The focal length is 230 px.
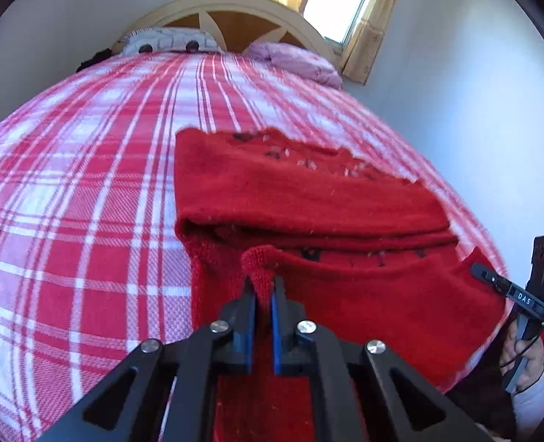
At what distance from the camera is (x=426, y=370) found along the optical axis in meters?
0.119

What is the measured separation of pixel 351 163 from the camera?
1.140 ft

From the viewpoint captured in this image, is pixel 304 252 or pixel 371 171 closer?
pixel 304 252

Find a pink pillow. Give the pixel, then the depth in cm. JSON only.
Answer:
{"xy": [300, 64], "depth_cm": 108.3}

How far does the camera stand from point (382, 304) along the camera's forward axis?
16.1 centimetres

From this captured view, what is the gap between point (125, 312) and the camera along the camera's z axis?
10.6cm

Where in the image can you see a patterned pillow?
[167, 42]

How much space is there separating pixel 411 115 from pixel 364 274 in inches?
83.44

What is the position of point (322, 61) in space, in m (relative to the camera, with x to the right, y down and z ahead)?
(0.353, -1.087, 1.228)

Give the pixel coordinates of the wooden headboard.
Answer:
(233,16)

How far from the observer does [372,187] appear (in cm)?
28.9

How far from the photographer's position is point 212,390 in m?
0.048

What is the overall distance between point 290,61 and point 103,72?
3.255 feet

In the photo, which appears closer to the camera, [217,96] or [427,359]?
[427,359]

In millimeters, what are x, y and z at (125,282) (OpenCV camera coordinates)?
(-94, 39, 118)

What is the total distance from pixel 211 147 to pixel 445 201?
1.942 feet

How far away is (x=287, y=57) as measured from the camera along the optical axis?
3.439ft

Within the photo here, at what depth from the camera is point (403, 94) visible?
1644 mm

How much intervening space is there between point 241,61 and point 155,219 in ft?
3.914

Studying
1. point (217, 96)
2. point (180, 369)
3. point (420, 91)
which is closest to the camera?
point (180, 369)

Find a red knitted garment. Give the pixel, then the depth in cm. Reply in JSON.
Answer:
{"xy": [307, 196], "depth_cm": 21.6}
